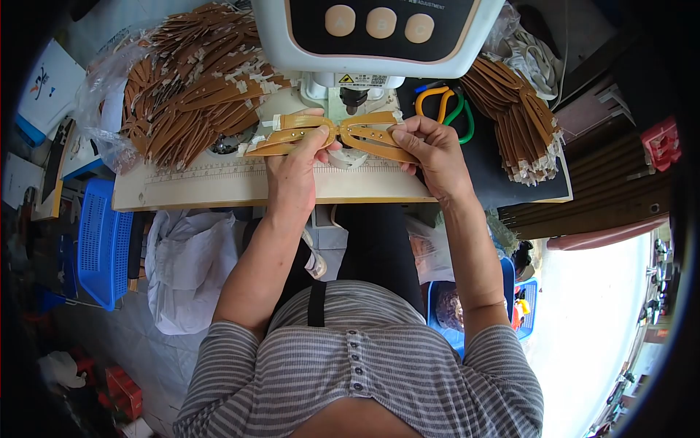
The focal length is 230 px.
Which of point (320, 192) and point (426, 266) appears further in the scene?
point (426, 266)

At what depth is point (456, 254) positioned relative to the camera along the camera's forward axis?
0.945ft

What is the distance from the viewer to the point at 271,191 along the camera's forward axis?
0.740ft

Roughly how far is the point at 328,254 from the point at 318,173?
2.511 feet

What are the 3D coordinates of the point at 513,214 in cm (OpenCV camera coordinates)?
(80.4, 0.1, 85.0)

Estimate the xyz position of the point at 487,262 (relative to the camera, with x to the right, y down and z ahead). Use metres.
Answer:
(0.194, 0.065, 0.257)

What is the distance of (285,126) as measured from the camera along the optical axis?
0.755ft

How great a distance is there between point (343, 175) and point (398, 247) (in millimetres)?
265

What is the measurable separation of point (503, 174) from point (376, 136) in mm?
229

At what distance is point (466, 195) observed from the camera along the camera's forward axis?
23.1 centimetres

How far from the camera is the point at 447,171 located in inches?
8.80

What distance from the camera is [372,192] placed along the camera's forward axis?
0.294 metres

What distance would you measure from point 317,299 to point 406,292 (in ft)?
0.692

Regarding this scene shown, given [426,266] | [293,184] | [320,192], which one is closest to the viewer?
[293,184]

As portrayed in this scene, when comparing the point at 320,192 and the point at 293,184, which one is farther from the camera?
the point at 320,192

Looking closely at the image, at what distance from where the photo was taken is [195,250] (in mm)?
407

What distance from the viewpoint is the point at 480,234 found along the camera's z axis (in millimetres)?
250

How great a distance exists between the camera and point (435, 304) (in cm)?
90.5

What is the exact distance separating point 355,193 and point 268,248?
13.0 cm

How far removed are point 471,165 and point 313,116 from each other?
0.250 m

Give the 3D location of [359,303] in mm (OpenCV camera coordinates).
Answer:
(23, 143, 343)

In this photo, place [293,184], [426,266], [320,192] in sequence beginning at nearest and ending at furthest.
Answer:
[293,184], [320,192], [426,266]
